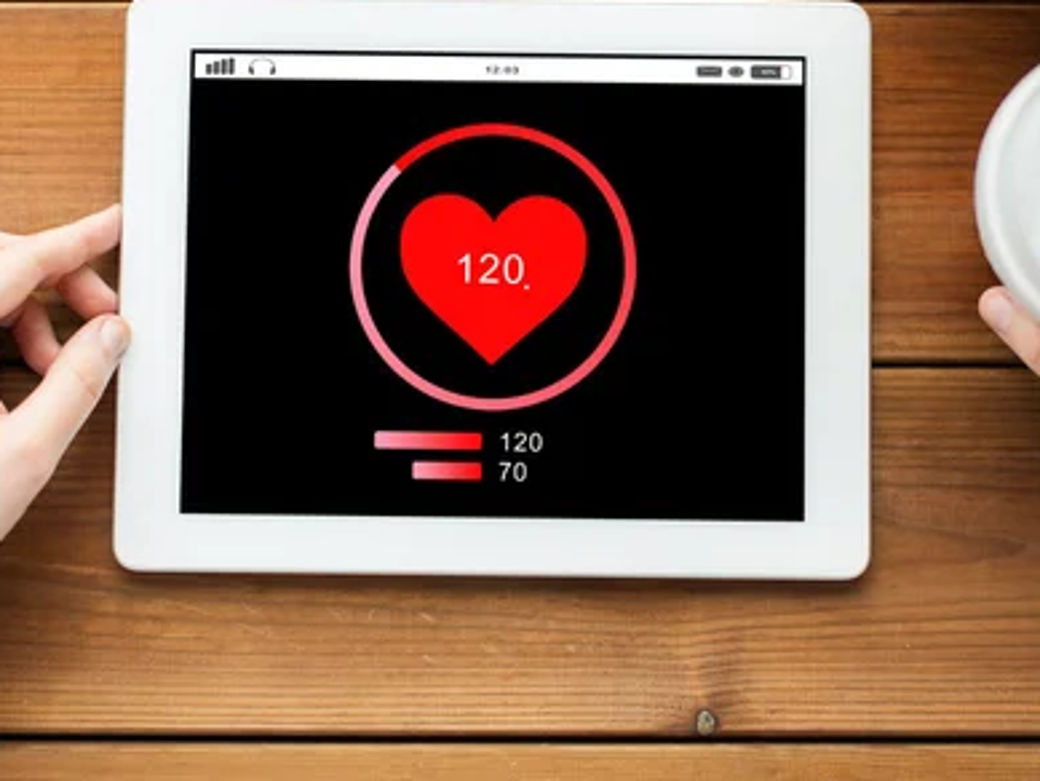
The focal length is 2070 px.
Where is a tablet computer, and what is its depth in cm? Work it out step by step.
Location: (495, 290)
Edges: (121, 284), (864, 290)
Apparent size = √((864 − 121)² + (290 − 284)²) = 743 px
True size ≈ 23.5 cm
Depth = focal length × true size ÷ apparent size = 2070 × 23.5 ÷ 743 = 65.5 cm
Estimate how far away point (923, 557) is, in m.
0.66
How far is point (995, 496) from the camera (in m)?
0.66
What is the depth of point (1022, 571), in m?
0.66
